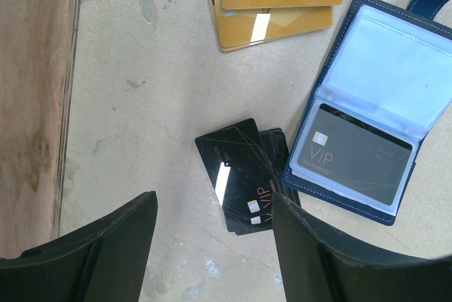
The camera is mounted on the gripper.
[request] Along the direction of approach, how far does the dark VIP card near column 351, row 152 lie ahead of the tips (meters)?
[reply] 0.062 m
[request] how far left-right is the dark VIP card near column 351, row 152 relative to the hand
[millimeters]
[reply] 107 mm to the right
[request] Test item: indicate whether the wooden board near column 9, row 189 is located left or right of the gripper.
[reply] left
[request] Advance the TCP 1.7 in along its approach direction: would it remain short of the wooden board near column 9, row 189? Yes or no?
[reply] yes
